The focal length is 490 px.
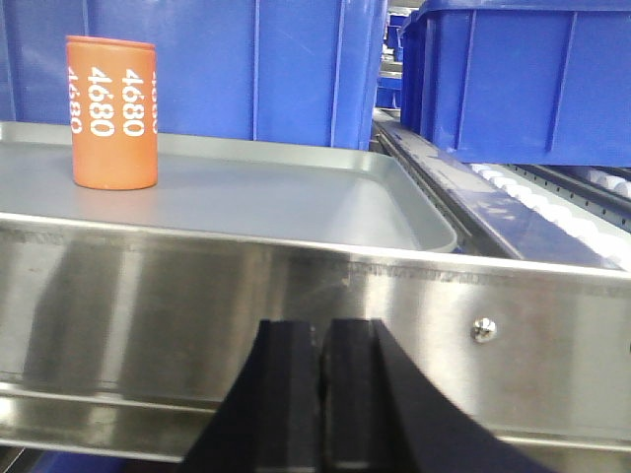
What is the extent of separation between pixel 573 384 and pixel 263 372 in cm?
14.5

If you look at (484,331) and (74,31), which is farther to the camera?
(74,31)

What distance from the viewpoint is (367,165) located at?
15.61 inches

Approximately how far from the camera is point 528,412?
0.18m

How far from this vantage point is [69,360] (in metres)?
0.20

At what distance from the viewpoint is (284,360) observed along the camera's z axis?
91 mm

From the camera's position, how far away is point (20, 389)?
0.19m

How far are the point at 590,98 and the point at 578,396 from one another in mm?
438

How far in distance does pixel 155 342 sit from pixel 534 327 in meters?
0.14

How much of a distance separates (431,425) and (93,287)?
15.4cm

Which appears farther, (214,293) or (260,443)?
(214,293)

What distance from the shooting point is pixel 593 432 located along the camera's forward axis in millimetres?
188

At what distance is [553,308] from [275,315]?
10.0cm

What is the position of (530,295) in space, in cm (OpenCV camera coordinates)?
(7.6, 2.7, 17.1)

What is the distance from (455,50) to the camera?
20.15 inches

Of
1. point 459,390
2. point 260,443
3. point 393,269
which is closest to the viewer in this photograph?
point 260,443

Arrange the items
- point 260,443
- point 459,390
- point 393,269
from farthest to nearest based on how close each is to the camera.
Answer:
point 459,390, point 393,269, point 260,443

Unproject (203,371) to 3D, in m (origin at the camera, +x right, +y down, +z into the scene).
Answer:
(-0.045, 0.062, 0.199)

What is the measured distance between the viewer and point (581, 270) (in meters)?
0.18

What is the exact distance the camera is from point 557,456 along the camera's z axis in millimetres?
196

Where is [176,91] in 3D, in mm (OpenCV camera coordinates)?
(-117, -110, 412)

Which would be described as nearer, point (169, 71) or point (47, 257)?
point (47, 257)
